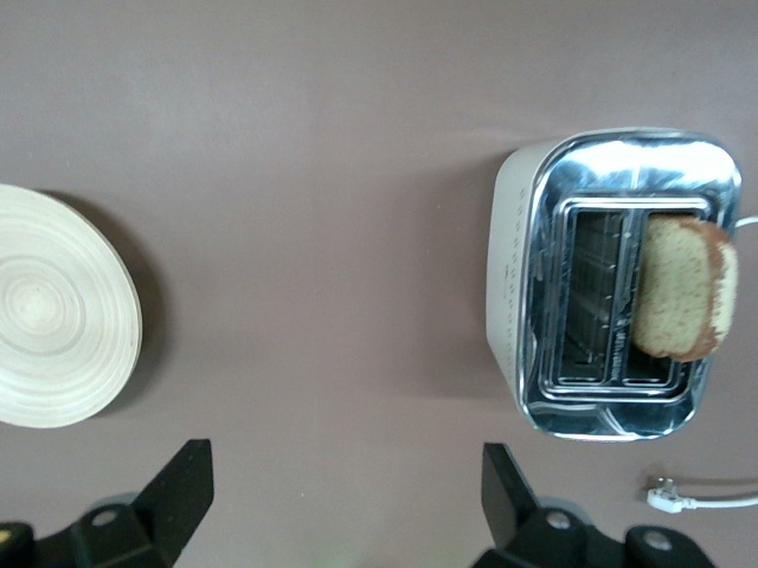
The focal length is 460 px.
left or right of the jaws: the toaster
=> Right
distance from fingertips to the bread?
=> 28 centimeters
Gripper vs the toaster in the camera picture: move up or move down to point straight at it?
=> Up
How far in front of the tool tip does the toaster sit along the approach axis, ignoring sideways offset?
=> 19 centimeters
